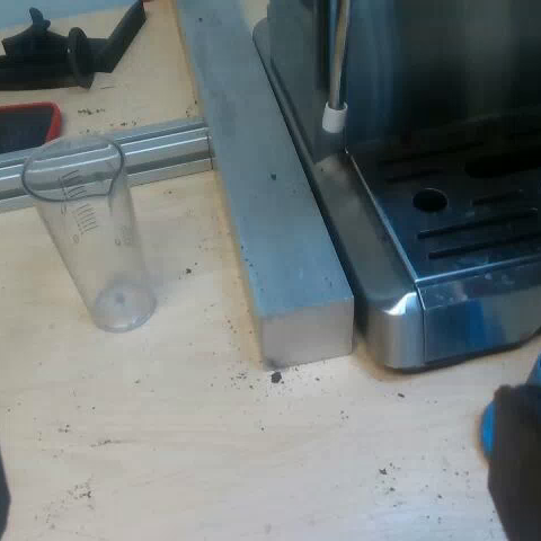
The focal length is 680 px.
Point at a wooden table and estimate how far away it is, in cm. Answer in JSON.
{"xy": [168, 417], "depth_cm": 37.0}
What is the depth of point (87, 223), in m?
0.34
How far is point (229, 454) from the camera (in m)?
0.35
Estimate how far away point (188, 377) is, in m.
0.39
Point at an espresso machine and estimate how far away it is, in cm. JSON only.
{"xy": [393, 304], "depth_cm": 34.3}
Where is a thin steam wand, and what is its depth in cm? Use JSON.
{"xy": [336, 79], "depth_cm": 37.5}
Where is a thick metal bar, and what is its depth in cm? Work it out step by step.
Pixel: (272, 225)
Opposite edges: (222, 187), (302, 167)
Size in pixels = √((302 − 222)² + (187 − 167)²) = 82 px
Actual size ≈ 5.1 cm
Distance from the camera = focal length × actual size / size in pixels = 680 × 5.1 / 82 = 42.3 cm
